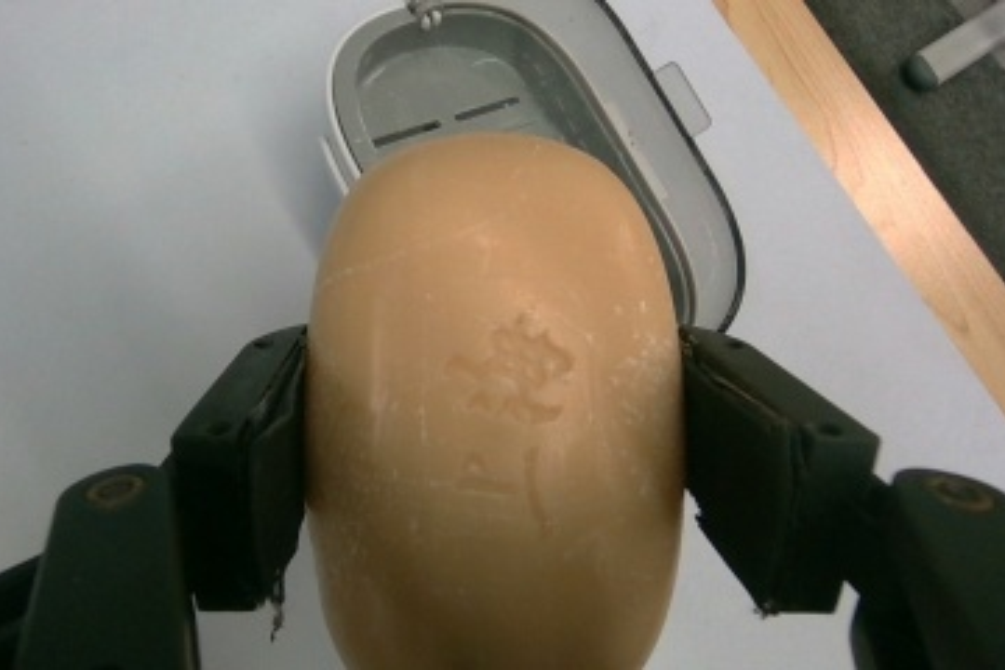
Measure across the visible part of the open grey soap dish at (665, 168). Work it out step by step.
Physical size ≈ 10.5 cm
Edges: (338, 45), (721, 191)
Apparent size = √((721 - 338)² + (191 - 45)²) = 410 px
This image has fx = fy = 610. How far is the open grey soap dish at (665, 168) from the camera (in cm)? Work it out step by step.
Distance from the camera = focal length · physical size / apparent size = 610 · 10.5 / 410 = 15.6 cm
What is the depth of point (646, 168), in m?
0.174
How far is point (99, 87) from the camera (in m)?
0.196
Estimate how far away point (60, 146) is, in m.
0.191
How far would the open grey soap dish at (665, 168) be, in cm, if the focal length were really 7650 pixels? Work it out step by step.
Distance from the camera = focal length · physical size / apparent size = 7650 · 10.5 / 410 = 195.9 cm
